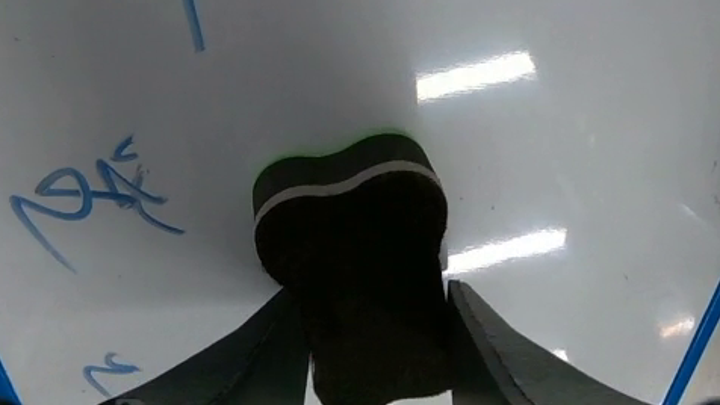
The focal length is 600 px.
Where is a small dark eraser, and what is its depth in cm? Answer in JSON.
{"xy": [351, 230], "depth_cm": 12.5}
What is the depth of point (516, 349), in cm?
9.7
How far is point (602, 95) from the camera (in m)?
0.14
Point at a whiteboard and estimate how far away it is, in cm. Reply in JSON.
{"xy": [578, 3], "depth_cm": 12.5}
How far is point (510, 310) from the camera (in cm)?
17.3
